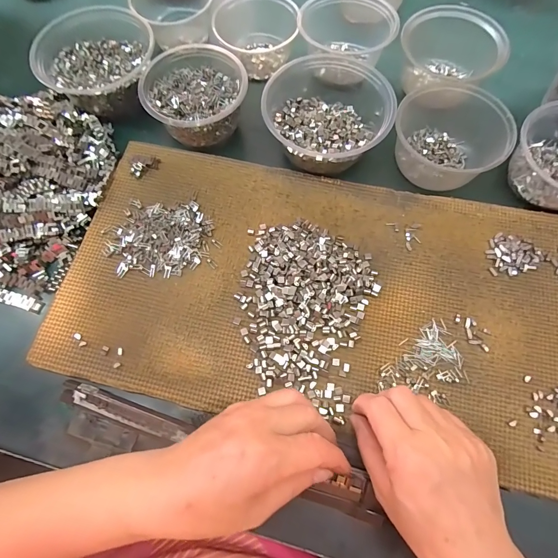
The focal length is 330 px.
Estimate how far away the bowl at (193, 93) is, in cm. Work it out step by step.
Endpoints: (138, 89), (247, 89)
Real size ≈ 12.6 cm
Size in pixels = 247 - 138 = 109 px
Distance from the camera = focal length × real size / size in pixels = 330 × 12.6 / 109 = 38.1 cm
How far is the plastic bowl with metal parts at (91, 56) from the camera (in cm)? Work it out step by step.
Endpoints: (28, 56), (152, 56)
Real size ≈ 15.0 cm
Size in pixels = 152 - 28 = 124 px
Distance from the camera = focal length × real size / size in pixels = 330 × 15.0 / 124 = 39.9 cm
